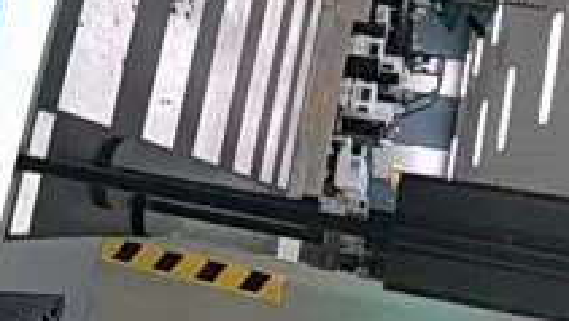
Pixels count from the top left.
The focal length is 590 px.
Q: What's the depth to the spot at pixel 397,6 in metres? Format: JSON
A: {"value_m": 9.10}
Q: Does the spot at pixel 192,268 sit beyond the 1 m mark from the camera? Format: JSON
A: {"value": true}
Q: Measure the straight-line distance from the spot at pixel 192,268 to the spot at pixel 33,111. (in metres) Format: JSON
A: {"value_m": 0.92}
